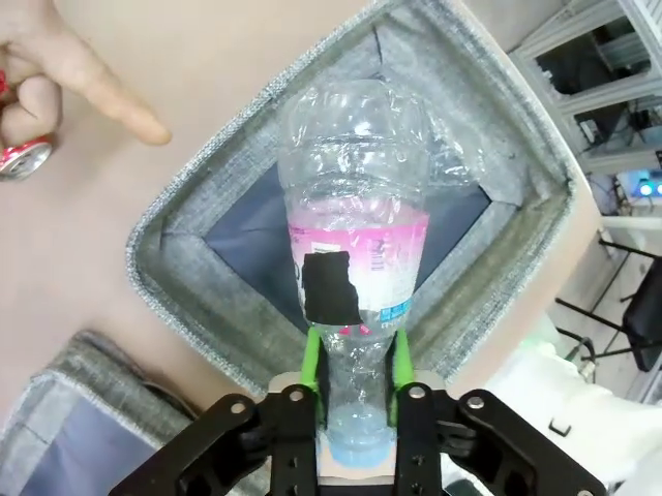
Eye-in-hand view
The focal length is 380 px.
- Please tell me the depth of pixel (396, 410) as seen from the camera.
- Looks like 102 mm.
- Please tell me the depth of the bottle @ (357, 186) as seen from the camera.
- Looks like 108 mm.
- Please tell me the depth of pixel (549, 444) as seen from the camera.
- Looks like 78 mm.
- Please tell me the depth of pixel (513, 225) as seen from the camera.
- Looks like 320 mm.
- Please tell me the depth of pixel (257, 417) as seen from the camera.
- Looks like 98 mm.
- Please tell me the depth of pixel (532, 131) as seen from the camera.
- Looks like 267 mm.
